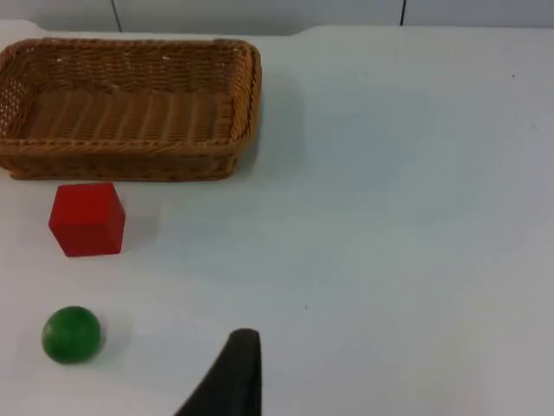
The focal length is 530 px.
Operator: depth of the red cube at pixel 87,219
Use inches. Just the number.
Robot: 18.1
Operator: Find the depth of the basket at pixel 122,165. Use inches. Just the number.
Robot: 20.8
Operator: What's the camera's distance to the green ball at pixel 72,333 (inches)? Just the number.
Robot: 15.9
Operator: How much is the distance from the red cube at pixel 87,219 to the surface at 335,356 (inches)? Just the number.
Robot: 9.5
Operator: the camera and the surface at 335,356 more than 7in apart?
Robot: Yes.
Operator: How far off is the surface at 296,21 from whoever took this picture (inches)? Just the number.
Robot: 29.6
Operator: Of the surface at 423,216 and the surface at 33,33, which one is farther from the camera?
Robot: surface at 33,33
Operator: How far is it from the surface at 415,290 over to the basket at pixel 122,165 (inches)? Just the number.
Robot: 12.0
